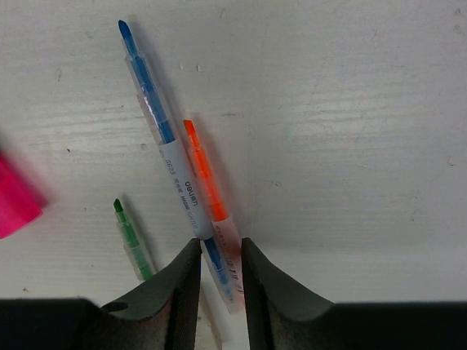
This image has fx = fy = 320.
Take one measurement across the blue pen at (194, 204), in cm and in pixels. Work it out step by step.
Physical size ≈ 14.1 cm
Opposite edges: (119, 22), (237, 309)
Apparent size = √((237 - 119)² + (309 - 22)²) = 310 px
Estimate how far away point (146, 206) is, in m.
0.152
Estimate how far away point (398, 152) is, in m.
0.131
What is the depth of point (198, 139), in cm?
13.3
